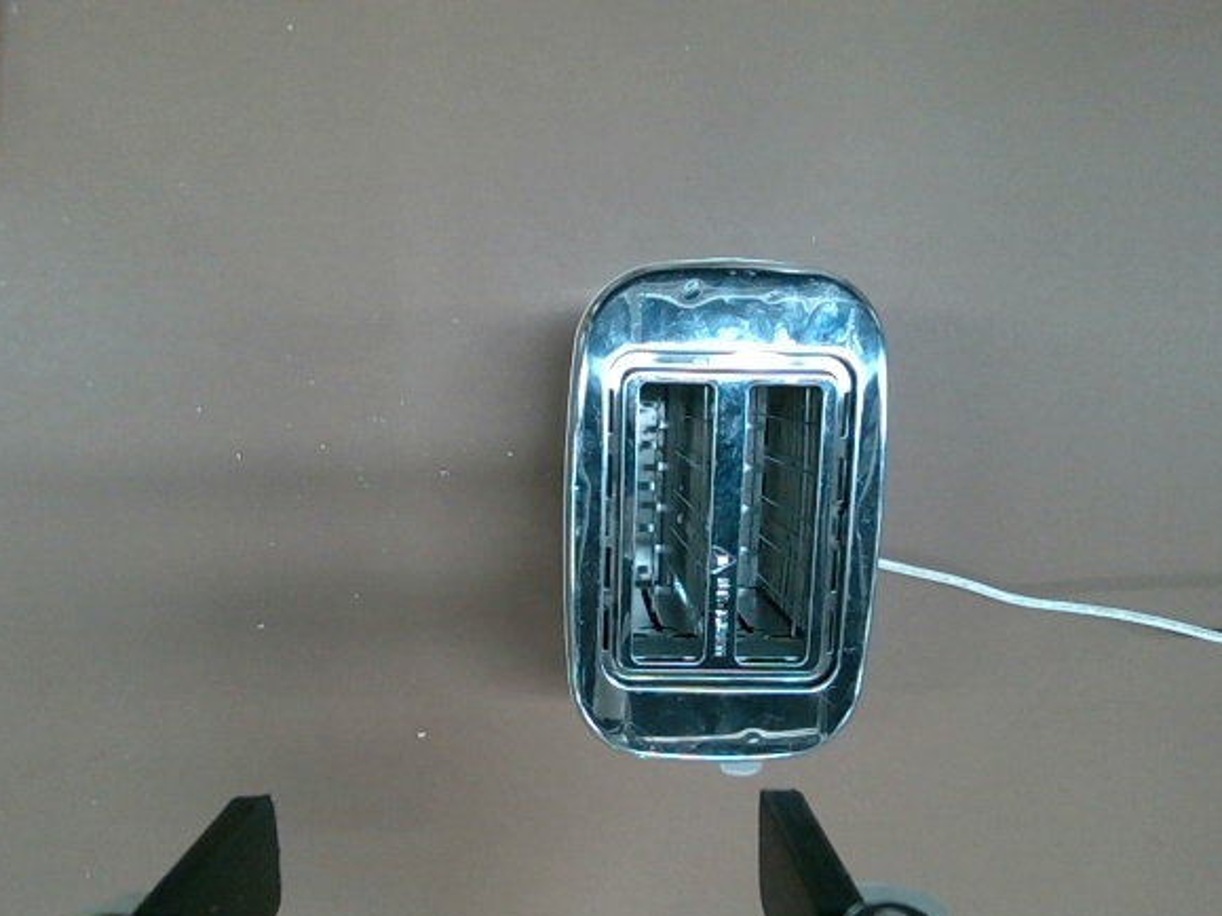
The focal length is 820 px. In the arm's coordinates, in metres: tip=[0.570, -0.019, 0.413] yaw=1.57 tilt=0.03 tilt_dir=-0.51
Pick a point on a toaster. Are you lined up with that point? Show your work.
Toaster: at (727, 541)
Going straight down, the gripper lands at: (560, 509)
Gap right in the picture ≈ 0.085 m
Gap up in the picture ≈ 0.009 m, ignoring height (the point only appears below the landing spot because of the viewpoint)
Picture right, in the arm's axes = (cos(yaw), sin(yaw)) = (cos(1.57), sin(1.57)) = (0.001, 1.000)
Picture up, in the arm's axes = (-sin(yaw), cos(yaw)) = (-1.000, 0.001)
Move = gap right × picture right + gap up × picture up = 0.085 × (0.001, 1.000) + 0.009 × (-1.000, 0.001) = (-0.009, 0.085) m
New position = tip + move = (0.570, -0.019) + (-0.009, 0.085) = (0.561, 0.066) m
Distance to move = √((-0.009)² + 0.085²) = 0.085 m
Lined up (within 0.02 m)? 0.085 ≥ 0.02, so no
